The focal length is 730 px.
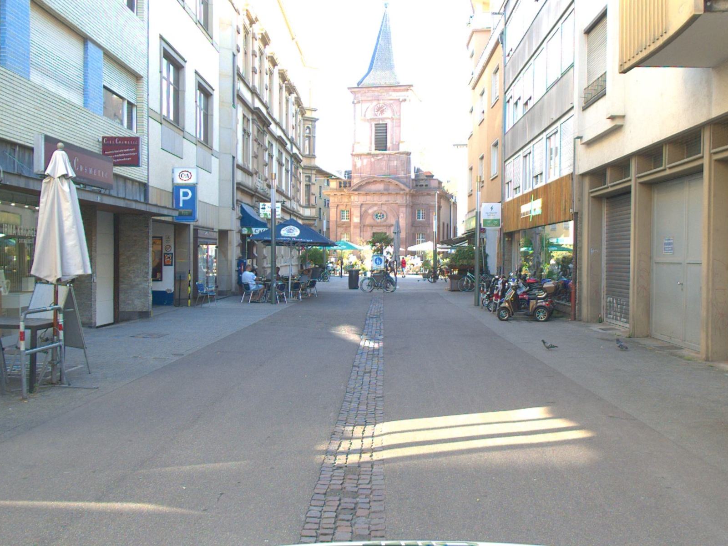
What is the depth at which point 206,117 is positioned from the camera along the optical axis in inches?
1057

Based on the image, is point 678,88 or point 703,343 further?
point 678,88

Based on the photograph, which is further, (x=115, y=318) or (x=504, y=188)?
(x=504, y=188)

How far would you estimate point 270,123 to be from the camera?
38.4 meters

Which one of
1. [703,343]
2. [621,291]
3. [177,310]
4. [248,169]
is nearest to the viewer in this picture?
[703,343]

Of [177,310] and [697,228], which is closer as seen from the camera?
[697,228]

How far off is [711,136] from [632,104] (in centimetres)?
360

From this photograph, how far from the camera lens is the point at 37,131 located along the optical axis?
42.7 ft

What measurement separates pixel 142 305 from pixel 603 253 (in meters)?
12.0

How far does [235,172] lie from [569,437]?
79.5ft

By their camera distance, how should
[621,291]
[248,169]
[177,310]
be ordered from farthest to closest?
[248,169] > [177,310] > [621,291]

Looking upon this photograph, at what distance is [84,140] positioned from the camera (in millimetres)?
15059

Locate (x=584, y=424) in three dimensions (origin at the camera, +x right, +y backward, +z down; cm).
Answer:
(217, -716, 142)

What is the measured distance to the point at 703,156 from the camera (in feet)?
39.6

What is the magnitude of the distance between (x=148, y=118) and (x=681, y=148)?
12848mm

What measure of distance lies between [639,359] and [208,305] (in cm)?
1648

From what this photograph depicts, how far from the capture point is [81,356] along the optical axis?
11.4 m

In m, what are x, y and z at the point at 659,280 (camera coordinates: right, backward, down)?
(6.12, -15.07, 0.14)

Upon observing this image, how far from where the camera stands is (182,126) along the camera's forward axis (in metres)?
23.0

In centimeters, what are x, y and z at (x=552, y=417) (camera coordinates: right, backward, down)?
(195, -755, 142)

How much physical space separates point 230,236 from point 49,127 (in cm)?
1670

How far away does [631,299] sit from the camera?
50.5ft

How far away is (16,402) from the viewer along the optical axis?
7969mm
